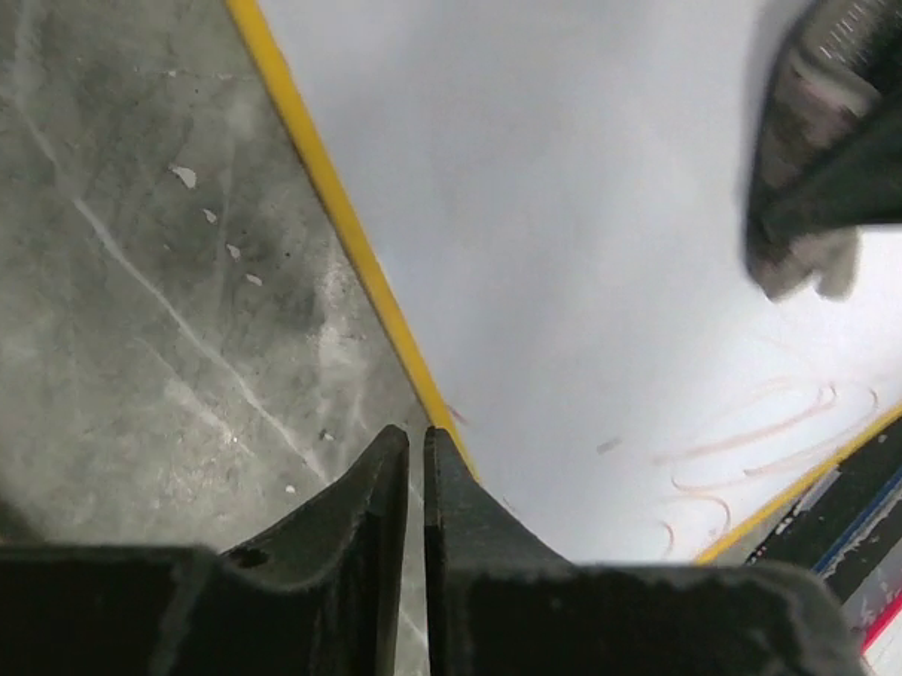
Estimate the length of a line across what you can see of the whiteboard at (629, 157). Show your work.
Physical size ~ 15.7 cm
Opposite edges: (393, 339), (778, 44)
Apparent size = sqrt((778 - 393)**2 + (339 - 44)**2) = 485 px
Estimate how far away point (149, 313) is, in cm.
15.9
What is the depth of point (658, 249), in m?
0.220
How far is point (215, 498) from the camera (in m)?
0.187
